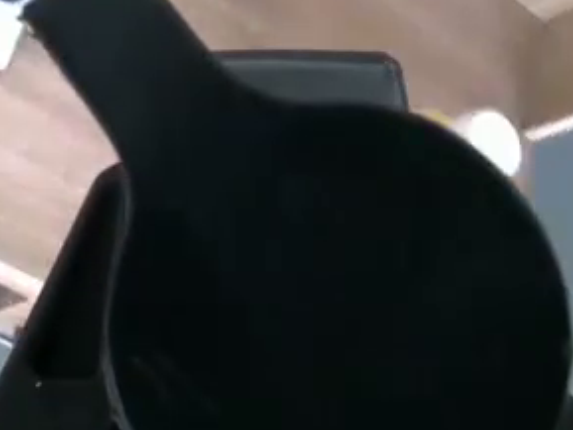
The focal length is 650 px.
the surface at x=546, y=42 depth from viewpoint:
707 mm
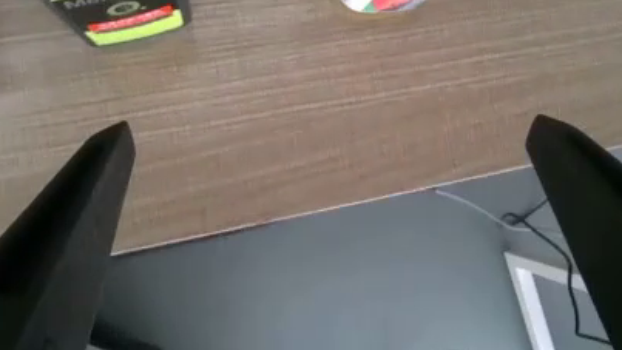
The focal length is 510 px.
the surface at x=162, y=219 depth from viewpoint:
301 mm
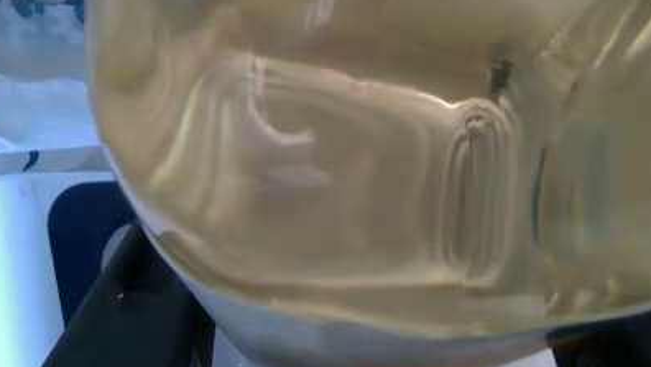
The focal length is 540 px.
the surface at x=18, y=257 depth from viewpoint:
116 mm
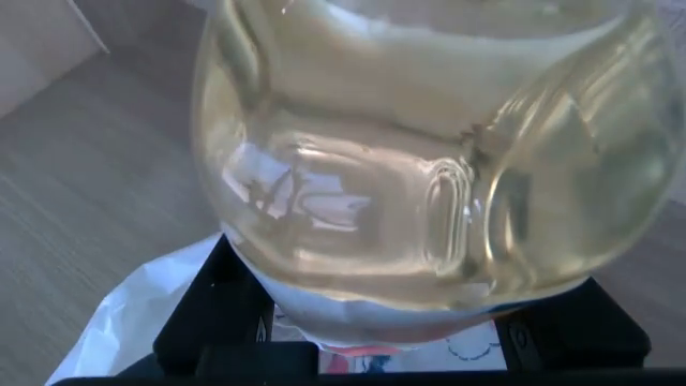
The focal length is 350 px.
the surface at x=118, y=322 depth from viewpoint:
225 mm
